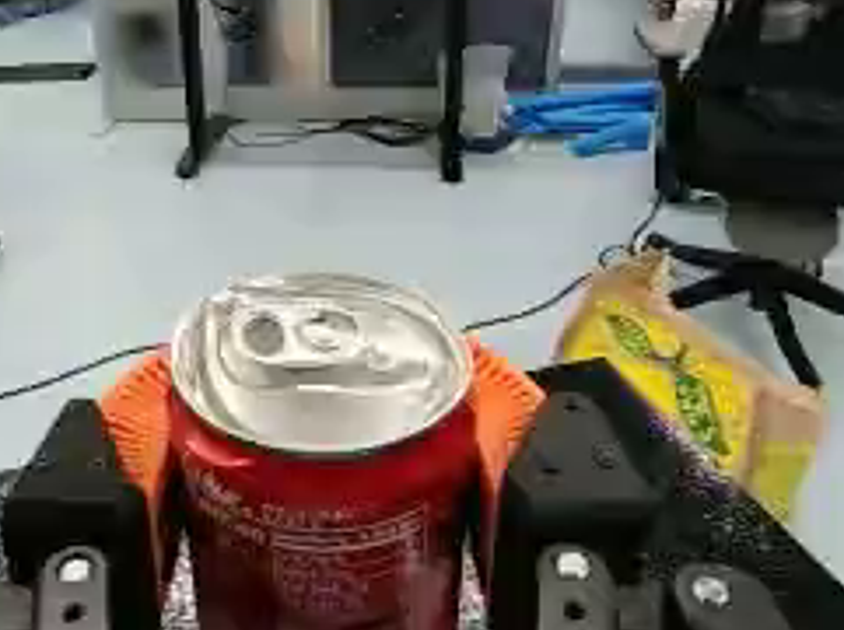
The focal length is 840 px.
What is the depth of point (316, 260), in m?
2.237
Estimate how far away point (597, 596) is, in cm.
11.9
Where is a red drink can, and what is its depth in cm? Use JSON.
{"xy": [327, 442], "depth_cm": 13.4}
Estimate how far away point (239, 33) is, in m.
3.042
